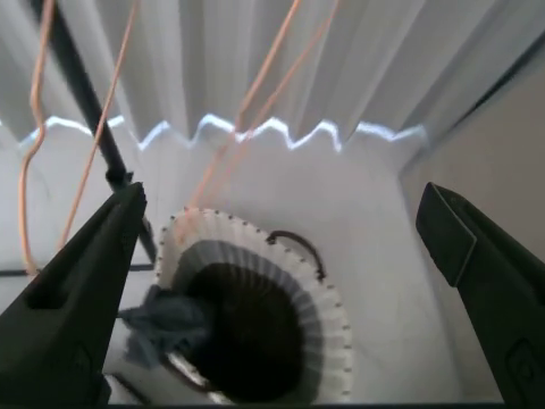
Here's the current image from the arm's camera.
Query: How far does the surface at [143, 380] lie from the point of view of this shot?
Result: 1.025 m.
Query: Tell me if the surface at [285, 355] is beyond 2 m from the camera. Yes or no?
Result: No.
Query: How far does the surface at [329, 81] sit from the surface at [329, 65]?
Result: About 0.073 m, straight-line.
